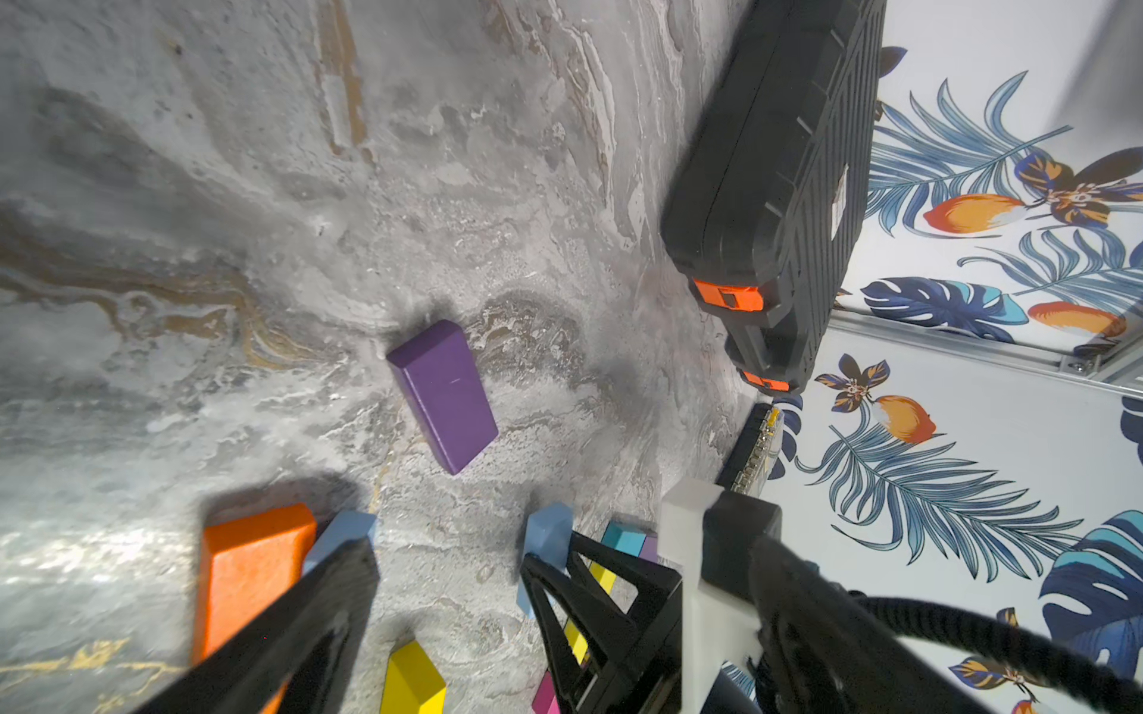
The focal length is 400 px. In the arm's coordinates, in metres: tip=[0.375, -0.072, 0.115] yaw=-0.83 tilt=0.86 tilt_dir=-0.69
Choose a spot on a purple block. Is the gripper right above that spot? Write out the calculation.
Purple block: pixel (444, 397)
Going straight down, the gripper lands at: (366, 410)
Error right in the picture ≈ 0.025 m
Error up in the picture ≈ 0.000 m
Picture right, in the arm's axes = (cos(yaw), sin(yaw)) = (cos(-0.83), sin(-0.83)) = (0.675, -0.738)
Picture up, in the arm's axes = (-sin(yaw), cos(yaw)) = (0.738, 0.675)
Move = error right × picture right + error up × picture up = 0.025 × (0.675, -0.738) + 0.000 × (0.738, 0.675) = (0.017, -0.018) m
Target = tip + move = (0.375, -0.072) + (0.017, -0.018) = (0.392, -0.090) m
Distance to move = √(0.017² + (-0.018)²) = 0.025 m
Lined up (within 0.02 m)? 0.025 ≥ 0.02, so no
